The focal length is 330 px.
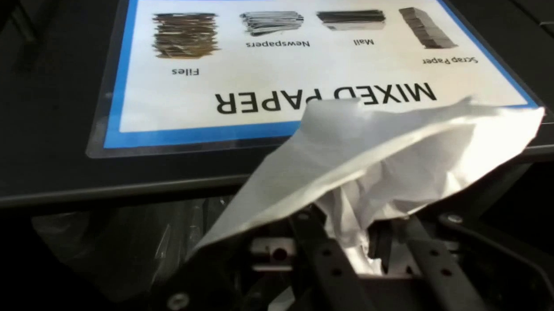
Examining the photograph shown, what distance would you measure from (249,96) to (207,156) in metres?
0.052

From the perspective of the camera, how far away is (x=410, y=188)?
0.123 metres

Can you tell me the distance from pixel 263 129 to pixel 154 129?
61mm

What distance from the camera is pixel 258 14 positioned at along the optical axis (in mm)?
264

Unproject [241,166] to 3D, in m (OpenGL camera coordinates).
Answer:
(-0.019, -0.006, -0.175)

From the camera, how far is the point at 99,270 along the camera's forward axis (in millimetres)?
290

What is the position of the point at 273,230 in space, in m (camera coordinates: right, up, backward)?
(-0.001, -0.027, -0.118)

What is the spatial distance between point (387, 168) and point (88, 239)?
0.235m

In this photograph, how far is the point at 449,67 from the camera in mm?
246

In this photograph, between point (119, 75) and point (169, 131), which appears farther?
point (119, 75)

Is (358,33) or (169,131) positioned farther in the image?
(358,33)

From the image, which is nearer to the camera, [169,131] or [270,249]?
[270,249]

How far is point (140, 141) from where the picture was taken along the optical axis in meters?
0.178

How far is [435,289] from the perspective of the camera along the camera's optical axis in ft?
0.258

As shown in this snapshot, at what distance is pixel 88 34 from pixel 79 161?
0.112 meters

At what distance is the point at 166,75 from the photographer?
21.1 centimetres

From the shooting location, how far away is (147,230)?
1.236 ft

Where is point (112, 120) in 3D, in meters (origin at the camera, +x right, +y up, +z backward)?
(-0.092, 0.020, -0.185)

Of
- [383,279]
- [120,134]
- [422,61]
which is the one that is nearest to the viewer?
[383,279]

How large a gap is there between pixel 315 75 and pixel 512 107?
0.137 metres

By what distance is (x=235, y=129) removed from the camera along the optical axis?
0.190m

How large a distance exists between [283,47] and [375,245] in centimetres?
16.6

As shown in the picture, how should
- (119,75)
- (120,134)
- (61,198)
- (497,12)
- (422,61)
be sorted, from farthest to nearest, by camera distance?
(497,12) > (422,61) > (119,75) > (120,134) > (61,198)
